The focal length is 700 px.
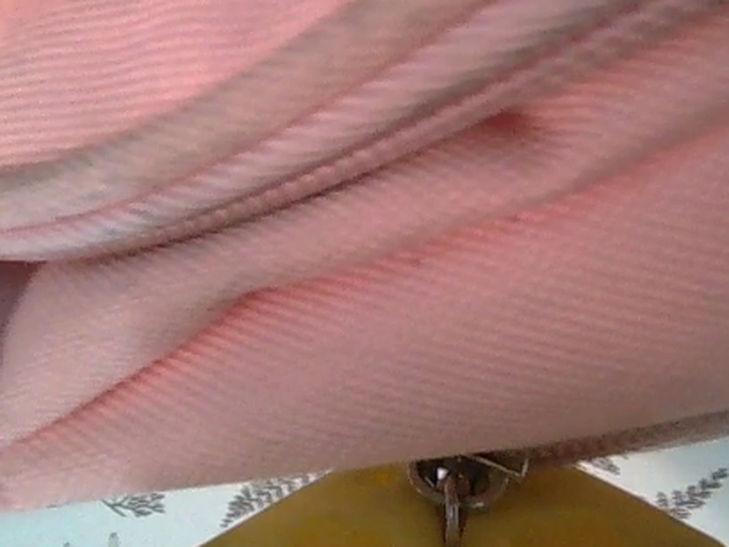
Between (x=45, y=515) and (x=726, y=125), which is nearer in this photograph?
(x=726, y=125)

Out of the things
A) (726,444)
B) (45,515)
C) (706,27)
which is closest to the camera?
(706,27)

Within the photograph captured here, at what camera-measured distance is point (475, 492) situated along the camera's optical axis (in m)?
0.07

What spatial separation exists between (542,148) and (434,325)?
0.067 ft

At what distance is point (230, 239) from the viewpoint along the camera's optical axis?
2.87 inches

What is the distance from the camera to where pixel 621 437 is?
7.4cm

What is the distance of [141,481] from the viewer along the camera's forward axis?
0.08m

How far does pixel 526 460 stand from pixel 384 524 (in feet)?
0.06

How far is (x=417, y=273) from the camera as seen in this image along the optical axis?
7.0cm

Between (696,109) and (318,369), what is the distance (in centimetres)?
4.5

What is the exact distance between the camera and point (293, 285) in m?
0.07

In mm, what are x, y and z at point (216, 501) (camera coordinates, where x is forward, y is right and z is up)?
(171, -34, -53)

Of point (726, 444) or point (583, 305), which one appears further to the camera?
point (726, 444)

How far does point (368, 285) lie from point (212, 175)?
0.02m

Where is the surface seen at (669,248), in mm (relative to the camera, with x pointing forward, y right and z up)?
(63, 29, 2)

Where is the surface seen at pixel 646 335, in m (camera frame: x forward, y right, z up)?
(0.066, 0.027, -0.006)

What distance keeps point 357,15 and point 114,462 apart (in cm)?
5.5

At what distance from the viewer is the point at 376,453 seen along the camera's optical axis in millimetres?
74

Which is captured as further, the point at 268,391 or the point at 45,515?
the point at 45,515

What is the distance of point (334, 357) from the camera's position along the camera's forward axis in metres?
0.07

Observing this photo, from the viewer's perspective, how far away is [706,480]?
0.12m

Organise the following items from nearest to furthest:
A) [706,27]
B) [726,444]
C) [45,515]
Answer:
[706,27] < [726,444] < [45,515]

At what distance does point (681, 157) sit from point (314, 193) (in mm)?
36
